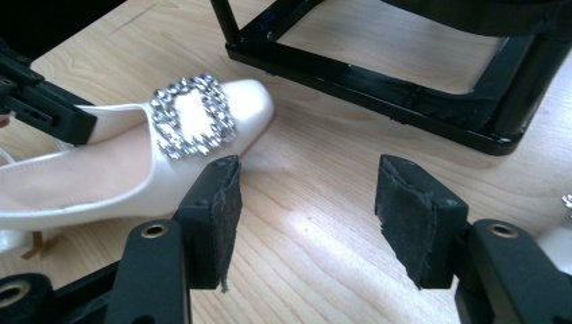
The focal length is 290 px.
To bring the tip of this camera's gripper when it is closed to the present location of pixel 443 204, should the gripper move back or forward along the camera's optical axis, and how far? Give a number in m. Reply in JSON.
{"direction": "back", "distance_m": 0.042}

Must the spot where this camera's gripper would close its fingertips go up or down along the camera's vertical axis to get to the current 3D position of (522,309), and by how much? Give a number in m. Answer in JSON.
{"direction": "down", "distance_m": 0.018}

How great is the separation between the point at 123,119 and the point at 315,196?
13.6 cm

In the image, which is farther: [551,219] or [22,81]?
[22,81]

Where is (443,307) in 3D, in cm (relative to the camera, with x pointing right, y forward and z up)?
(7.9, 14.5, -7.3)

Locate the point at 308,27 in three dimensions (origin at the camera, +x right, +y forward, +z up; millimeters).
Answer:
(24, 311, 142)

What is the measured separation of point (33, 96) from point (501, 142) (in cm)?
28.6

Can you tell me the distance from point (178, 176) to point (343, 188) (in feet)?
0.340

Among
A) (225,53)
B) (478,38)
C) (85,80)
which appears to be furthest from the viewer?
(85,80)

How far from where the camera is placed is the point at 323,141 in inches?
8.73

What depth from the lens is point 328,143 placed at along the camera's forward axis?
8.62 inches

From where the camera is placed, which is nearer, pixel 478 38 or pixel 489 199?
pixel 489 199

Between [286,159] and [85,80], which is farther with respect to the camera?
[85,80]

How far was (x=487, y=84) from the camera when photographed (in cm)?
20.2

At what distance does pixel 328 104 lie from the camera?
9.52 inches

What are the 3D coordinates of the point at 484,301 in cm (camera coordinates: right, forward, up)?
(4.3, 6.3, -3.0)

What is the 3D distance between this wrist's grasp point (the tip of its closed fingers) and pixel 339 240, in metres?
0.079

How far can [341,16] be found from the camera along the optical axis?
309mm

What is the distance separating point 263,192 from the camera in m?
0.208

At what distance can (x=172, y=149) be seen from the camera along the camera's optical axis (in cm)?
15.5

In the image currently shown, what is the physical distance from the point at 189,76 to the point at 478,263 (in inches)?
12.11

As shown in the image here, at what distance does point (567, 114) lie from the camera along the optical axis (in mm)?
189

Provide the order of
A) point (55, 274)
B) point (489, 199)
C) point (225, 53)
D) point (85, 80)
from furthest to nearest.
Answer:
point (85, 80), point (225, 53), point (55, 274), point (489, 199)

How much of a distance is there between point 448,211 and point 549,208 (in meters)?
0.140

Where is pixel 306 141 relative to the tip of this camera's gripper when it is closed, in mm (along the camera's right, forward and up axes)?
(8, 113, 22)

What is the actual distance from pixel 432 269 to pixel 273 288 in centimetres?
11.3

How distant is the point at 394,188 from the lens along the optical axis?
0.089 m
